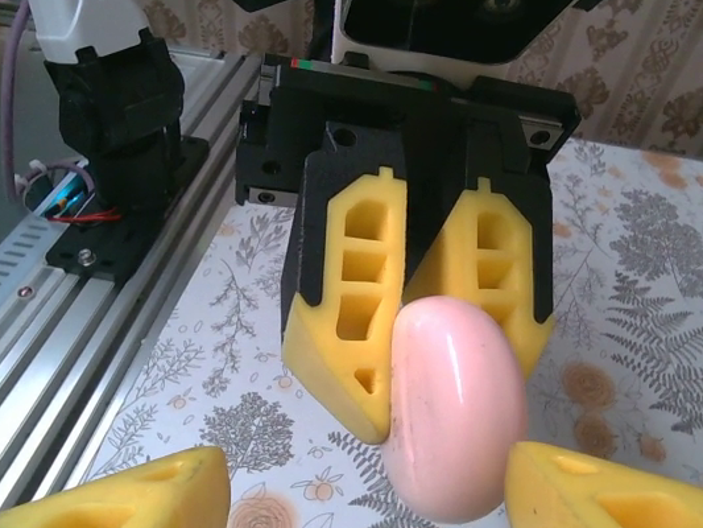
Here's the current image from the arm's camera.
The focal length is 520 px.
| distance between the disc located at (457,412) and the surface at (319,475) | 25 cm. |
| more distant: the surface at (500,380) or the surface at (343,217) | The surface at (343,217). |
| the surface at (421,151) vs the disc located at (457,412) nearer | The disc located at (457,412). |
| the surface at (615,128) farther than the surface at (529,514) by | 61 cm. |
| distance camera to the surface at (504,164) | 14 cm. |
